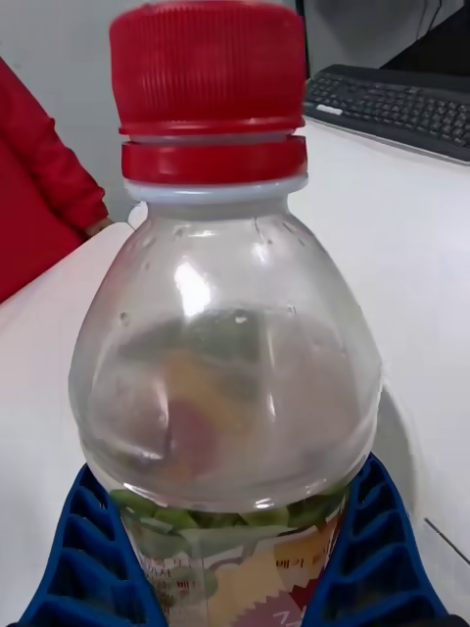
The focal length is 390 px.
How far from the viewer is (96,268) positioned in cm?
72.0

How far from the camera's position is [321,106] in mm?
804

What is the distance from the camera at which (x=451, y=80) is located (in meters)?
0.700

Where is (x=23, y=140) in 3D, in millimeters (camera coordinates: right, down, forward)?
(-383, -326, 706)

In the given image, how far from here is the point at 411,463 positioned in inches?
16.23

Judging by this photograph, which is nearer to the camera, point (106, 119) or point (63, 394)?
point (63, 394)

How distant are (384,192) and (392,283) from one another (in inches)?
7.56

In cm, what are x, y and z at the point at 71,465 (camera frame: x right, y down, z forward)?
(-21.5, 20.2, 51.8)

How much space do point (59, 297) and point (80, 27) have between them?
3.136ft

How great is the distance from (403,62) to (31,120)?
1671 millimetres

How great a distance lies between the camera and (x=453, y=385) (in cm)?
44.4

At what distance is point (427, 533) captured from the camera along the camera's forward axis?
0.379m

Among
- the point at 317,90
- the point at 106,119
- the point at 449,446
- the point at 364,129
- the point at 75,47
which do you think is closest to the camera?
the point at 449,446

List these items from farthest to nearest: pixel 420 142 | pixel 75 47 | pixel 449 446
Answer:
1. pixel 75 47
2. pixel 420 142
3. pixel 449 446

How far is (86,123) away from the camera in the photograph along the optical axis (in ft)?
4.292

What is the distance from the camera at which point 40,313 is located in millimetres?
698

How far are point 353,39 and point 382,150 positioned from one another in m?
1.391

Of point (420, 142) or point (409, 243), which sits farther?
point (420, 142)

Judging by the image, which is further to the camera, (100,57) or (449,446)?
(100,57)

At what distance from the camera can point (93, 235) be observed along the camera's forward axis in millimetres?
830

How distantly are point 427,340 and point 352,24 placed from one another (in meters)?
1.764

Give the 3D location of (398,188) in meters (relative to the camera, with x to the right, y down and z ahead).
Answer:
(0.277, -0.212, 0.633)

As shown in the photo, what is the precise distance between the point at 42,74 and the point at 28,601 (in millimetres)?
1344
